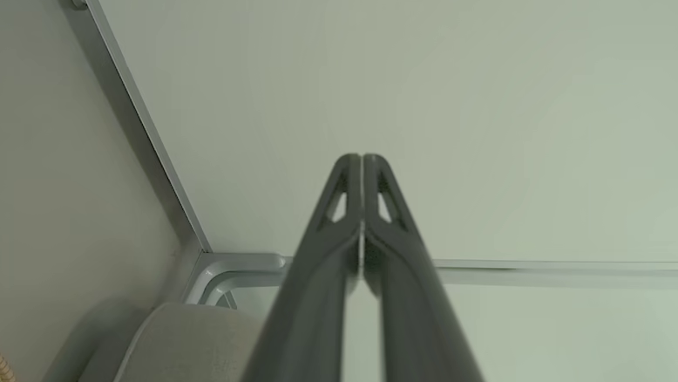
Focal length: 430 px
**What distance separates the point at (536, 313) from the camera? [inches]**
around 34.8 in

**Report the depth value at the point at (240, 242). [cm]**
around 87.8 cm

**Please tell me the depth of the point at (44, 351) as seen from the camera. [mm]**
around 601 mm

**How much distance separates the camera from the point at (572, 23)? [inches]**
around 19.3 in

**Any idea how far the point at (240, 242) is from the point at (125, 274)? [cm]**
around 21.4 cm

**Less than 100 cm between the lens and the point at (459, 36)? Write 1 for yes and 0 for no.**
1

